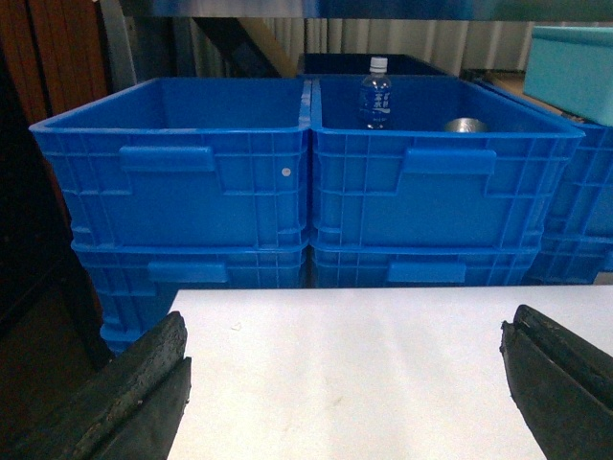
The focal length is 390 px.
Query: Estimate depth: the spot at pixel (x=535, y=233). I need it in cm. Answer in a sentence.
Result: The estimated depth of the spot at pixel (x=535, y=233) from the camera is 50.8 cm.
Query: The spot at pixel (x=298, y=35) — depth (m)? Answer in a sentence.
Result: From the lens, the spot at pixel (x=298, y=35) is about 1.712 m away.
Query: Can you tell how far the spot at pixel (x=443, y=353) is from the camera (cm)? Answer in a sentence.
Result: The z-distance from the camera to the spot at pixel (x=443, y=353) is 42.9 cm.
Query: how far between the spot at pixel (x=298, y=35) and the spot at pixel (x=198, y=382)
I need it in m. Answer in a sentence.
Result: The estimated distance from the spot at pixel (x=198, y=382) to the spot at pixel (x=298, y=35) is 1.688 m.
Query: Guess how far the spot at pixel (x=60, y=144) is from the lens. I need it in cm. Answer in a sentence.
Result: From where the picture was taken, the spot at pixel (x=60, y=144) is about 42.4 cm away.
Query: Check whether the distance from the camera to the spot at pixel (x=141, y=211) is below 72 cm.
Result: Yep.
